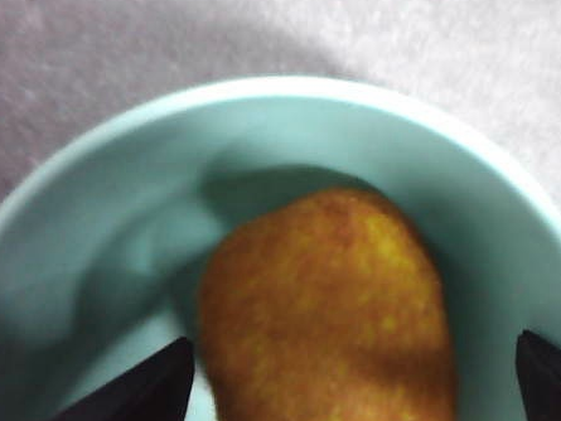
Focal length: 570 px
Lateral offset direction of the mint-green bowl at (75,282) relative to the TCP: left or right?
Answer: left
